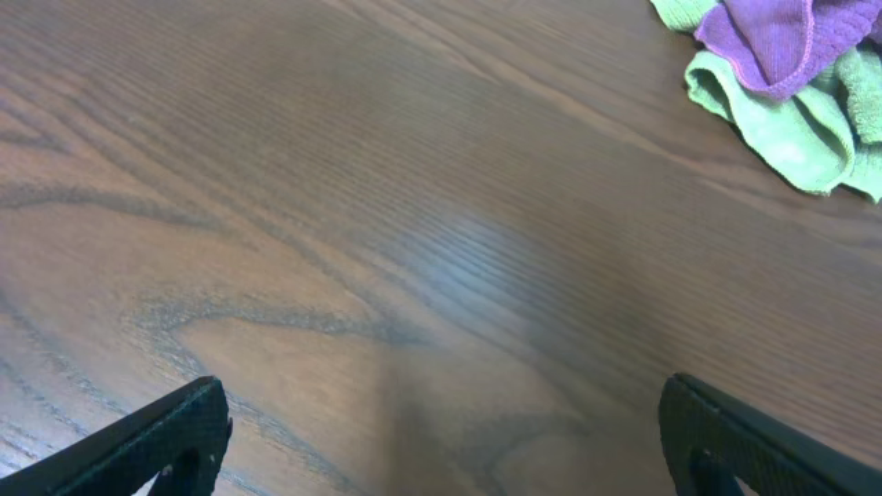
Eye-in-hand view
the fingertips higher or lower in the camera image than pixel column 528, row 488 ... Higher.
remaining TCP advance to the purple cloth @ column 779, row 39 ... 25 cm.
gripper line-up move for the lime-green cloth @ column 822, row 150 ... Right: 26 cm, up: 0 cm.
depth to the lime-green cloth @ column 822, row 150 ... 30 cm.
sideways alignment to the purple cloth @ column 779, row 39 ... Right: 23 cm.
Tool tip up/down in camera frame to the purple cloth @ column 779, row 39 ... Up.
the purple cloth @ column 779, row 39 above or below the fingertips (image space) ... Above.
